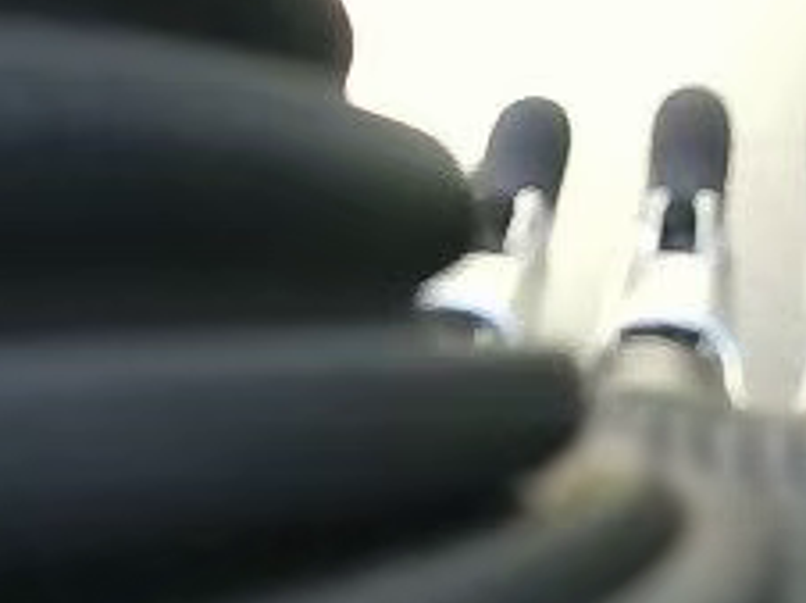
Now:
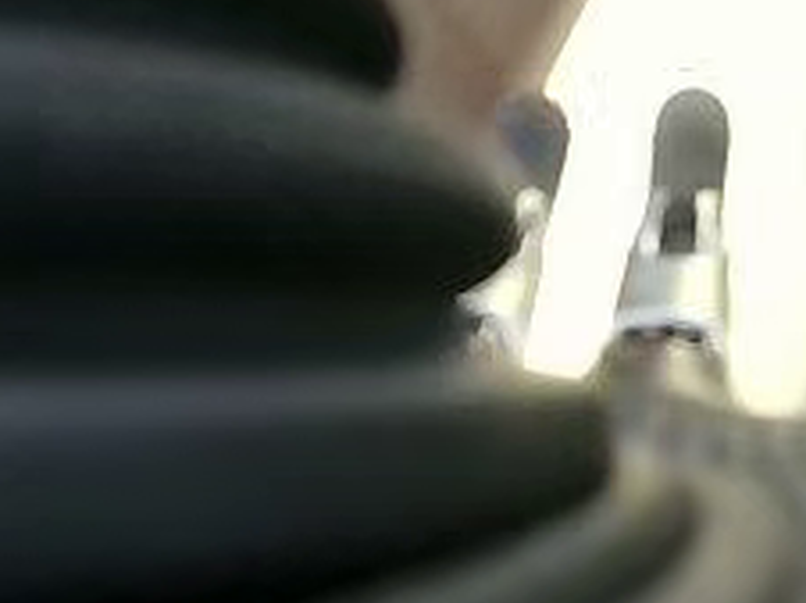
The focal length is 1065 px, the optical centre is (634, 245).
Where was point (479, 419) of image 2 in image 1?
on the gripper
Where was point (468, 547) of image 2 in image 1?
on the gripper
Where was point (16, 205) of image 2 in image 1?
on the gripper
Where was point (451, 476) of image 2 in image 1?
on the gripper
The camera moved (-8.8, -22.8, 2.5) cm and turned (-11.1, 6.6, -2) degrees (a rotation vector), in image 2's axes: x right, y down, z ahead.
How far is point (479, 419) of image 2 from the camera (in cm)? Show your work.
Match in image 1: it moves with the camera, so can't triangulate
Depth ≈ 6.8 cm
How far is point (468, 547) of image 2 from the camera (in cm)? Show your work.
Match in image 1: it moves with the camera, so can't triangulate
Depth ≈ 6.5 cm
